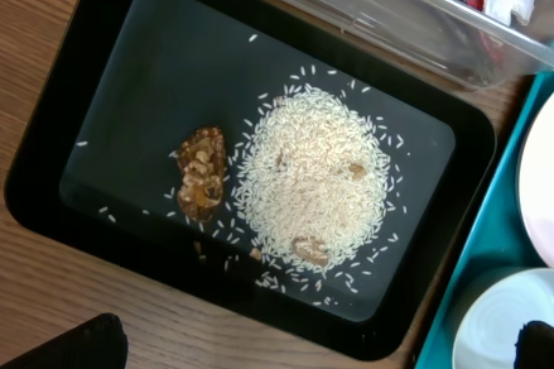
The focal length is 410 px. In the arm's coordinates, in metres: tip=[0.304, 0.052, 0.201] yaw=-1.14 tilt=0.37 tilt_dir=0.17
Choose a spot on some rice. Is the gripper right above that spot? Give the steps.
Rice: at (314, 139)
Where the gripper would land: (293, 211)
Error right in the image ≈ 0.014 m
Error up in the image ≈ 0.051 m
Image right, in the arm's axes = (cos(yaw), sin(yaw)) = (cos(-1.14), sin(-1.14)) = (0.418, -0.909)
Image up, in the arm's axes = (-sin(yaw), cos(yaw)) = (0.909, 0.418)
Move = error right · image right + error up · image up = 0.014 · (0.418, -0.909) + 0.051 · (0.909, 0.418) = (0.052, 0.009) m
Target = tip + move = (0.304, 0.052) + (0.052, 0.009) = (0.356, 0.061) m
Distance to move = √(0.052² + 0.009²) = 0.053 m
Lined up (within 0.02 m)? 0.053 ≥ 0.02, so no
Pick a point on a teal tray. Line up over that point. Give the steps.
Teal tray: at (496, 247)
Where the gripper would land: (293, 211)
Error right in the image ≈ 0.157 m
Error up in the image ≈ -0.029 m
Image right, in the arm's axes = (cos(yaw), sin(yaw)) = (cos(-1.14), sin(-1.14)) = (0.418, -0.909)
Image up, in the arm's axes = (-sin(yaw), cos(yaw)) = (0.909, 0.418)
Move = error right · image right + error up · image up = 0.157 · (0.418, -0.909) + (-0.029) · (0.909, 0.418) = (0.039, -0.155) m
Target = tip + move = (0.304, 0.052) + (0.039, -0.155) = (0.343, -0.103) m
Distance to move = √(0.039² + (-0.155)²) = 0.160 m
Lined up before the move (within 0.02 m)? 0.160 ≥ 0.02, so no
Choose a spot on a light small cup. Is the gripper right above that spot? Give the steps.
Light small cup: at (514, 297)
Where the gripper would land: (293, 211)
Error right in the image ≈ 0.171 m
Error up in the image ≈ -0.068 m
Image right, in the arm's axes = (cos(yaw), sin(yaw)) = (cos(-1.14), sin(-1.14)) = (0.418, -0.909)
Image up, in the arm's axes = (-sin(yaw), cos(yaw)) = (0.909, 0.418)
Move = error right · image right + error up · image up = 0.171 · (0.418, -0.909) + (-0.068) · (0.909, 0.418) = (0.010, -0.184) m
Target = tip + move = (0.304, 0.052) + (0.010, -0.184) = (0.314, -0.132) m
Distance to move = √(0.010² + (-0.184)²) = 0.184 m
Lined up (within 0.02 m)? 0.184 ≥ 0.02, so no
